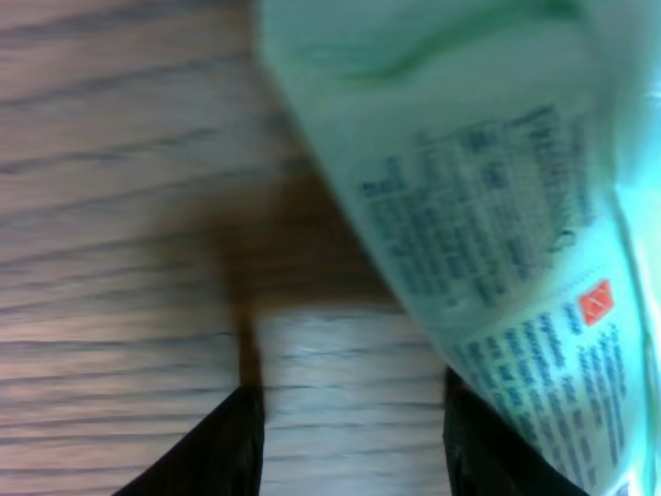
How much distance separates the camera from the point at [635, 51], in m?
roughly 0.064 meters
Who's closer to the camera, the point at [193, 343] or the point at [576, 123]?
the point at [576, 123]
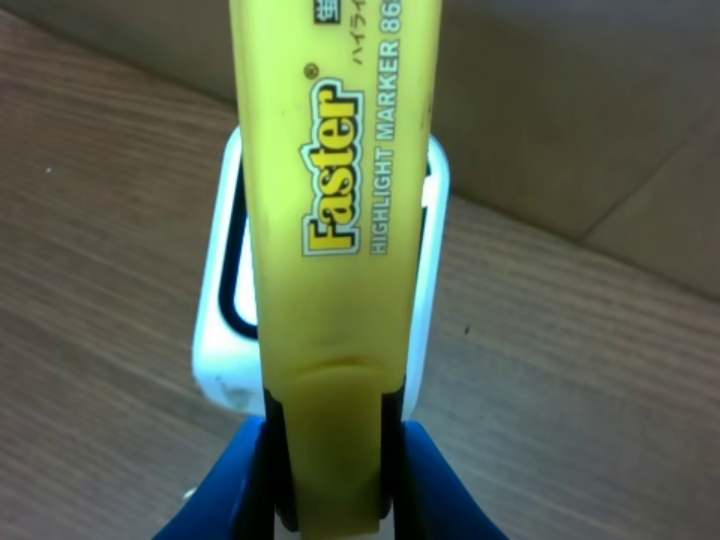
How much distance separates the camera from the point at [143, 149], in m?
roughly 0.283 meters
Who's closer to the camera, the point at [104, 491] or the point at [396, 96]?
the point at [396, 96]
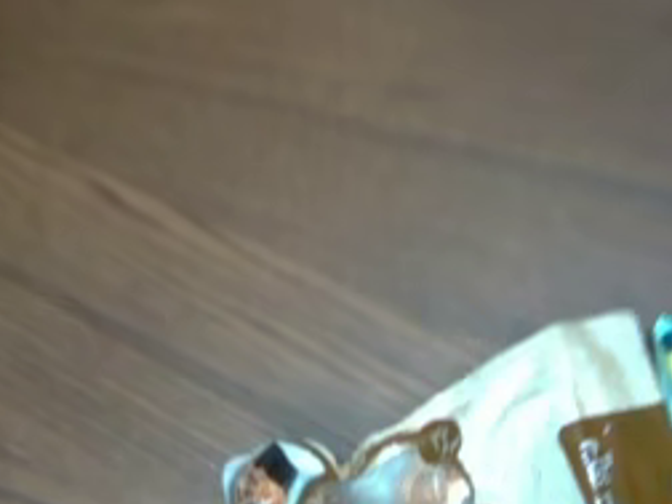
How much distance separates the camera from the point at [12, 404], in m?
roughly 0.462 meters
